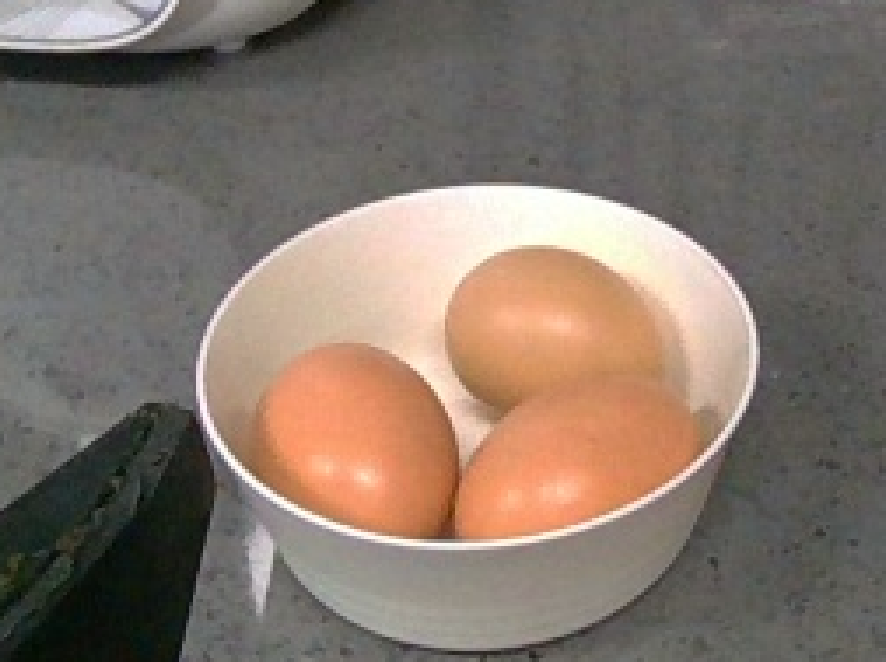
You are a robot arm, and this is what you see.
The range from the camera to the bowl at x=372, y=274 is 13.5 inches.
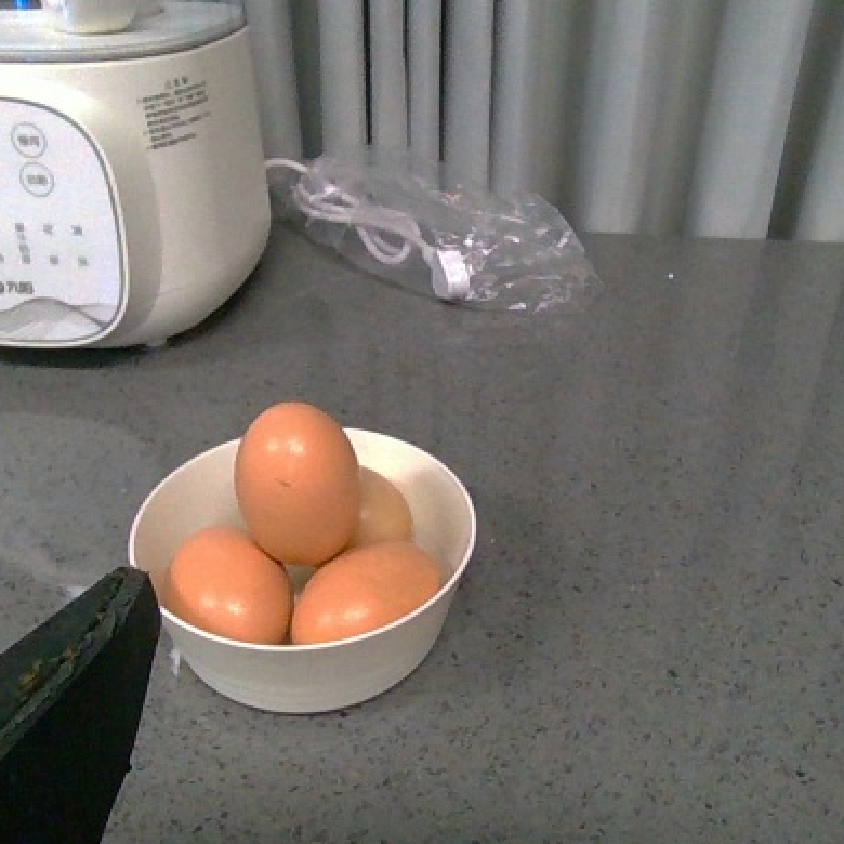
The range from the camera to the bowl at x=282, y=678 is 10.6 inches.
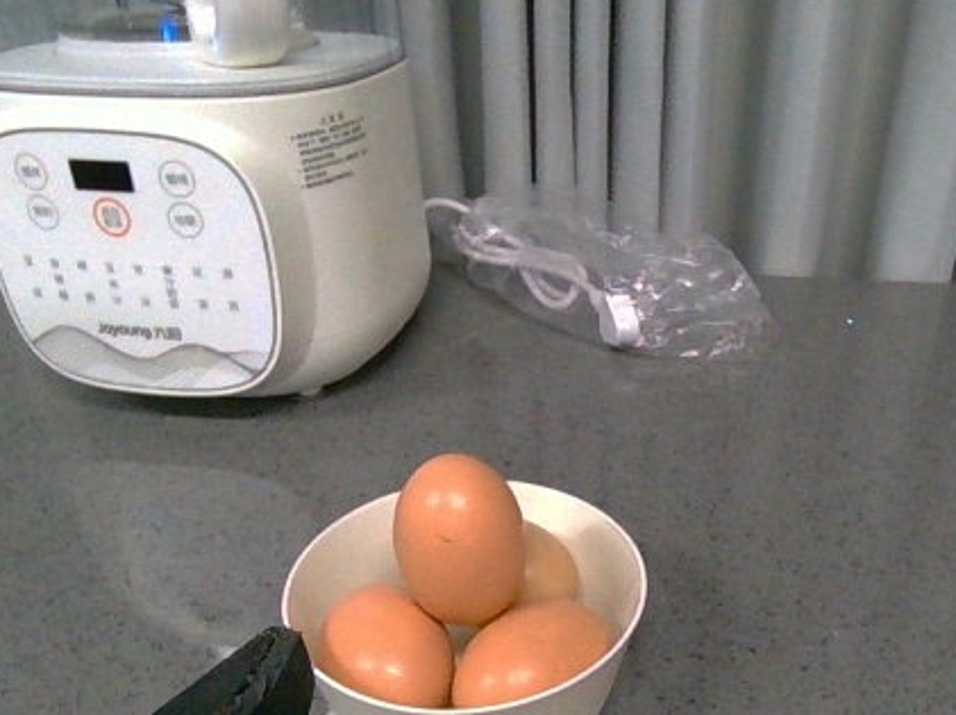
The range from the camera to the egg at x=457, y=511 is 11.1 inches.
